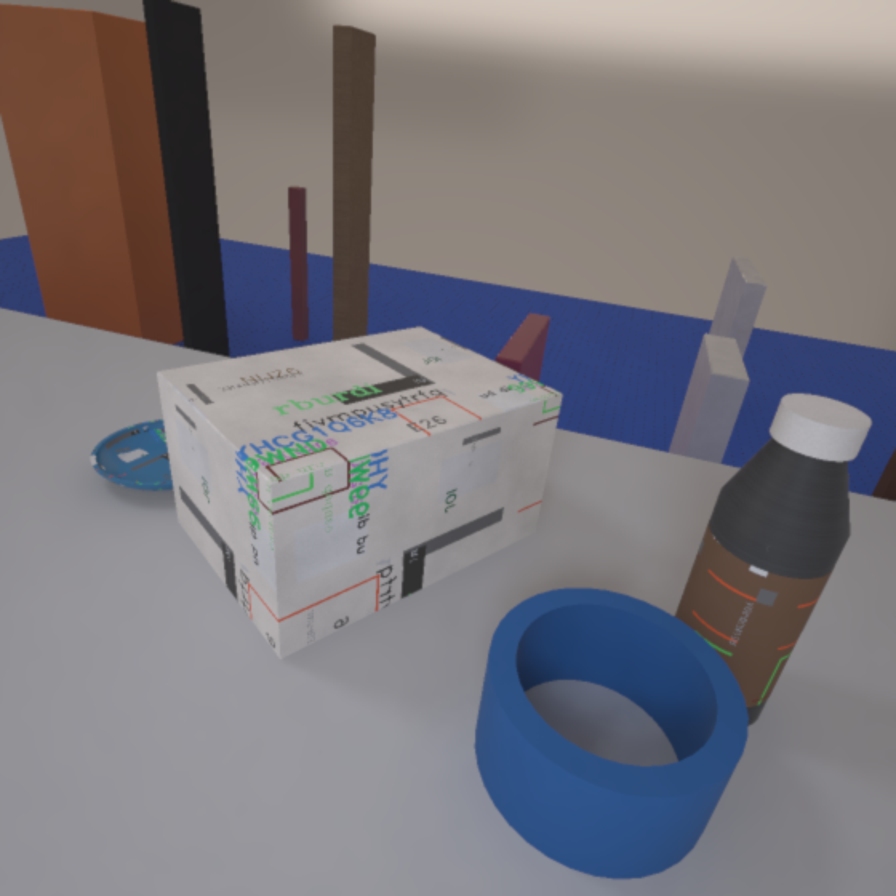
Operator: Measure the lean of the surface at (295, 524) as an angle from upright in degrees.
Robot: 0
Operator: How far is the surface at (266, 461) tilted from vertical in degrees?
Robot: 89
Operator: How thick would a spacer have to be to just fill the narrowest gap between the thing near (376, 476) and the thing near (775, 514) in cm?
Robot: 10.8
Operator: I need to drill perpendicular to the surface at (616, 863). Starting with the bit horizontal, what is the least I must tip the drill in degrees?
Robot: 0
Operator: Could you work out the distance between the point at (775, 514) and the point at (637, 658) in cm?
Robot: 9.1
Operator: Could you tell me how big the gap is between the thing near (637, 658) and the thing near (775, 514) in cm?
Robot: 0.5
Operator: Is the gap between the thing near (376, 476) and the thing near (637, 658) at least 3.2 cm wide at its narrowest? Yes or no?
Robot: yes
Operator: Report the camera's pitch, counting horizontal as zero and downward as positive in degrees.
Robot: 29
